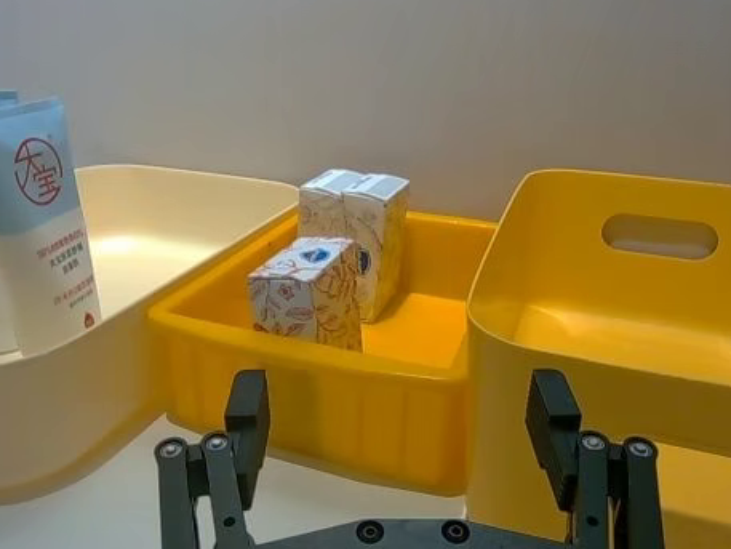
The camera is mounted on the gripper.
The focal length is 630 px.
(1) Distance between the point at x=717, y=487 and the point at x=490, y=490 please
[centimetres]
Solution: 16.0 centimetres or so.
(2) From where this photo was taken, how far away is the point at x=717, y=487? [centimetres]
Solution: It's roughly 34.3 centimetres from the lens.
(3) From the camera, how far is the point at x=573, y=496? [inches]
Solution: Around 5.8 inches.
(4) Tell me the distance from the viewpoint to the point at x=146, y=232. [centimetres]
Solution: The camera is 63.2 centimetres from the point at x=146, y=232.
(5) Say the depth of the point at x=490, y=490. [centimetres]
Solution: Looks like 26.7 centimetres.
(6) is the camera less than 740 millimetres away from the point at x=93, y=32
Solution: Yep.
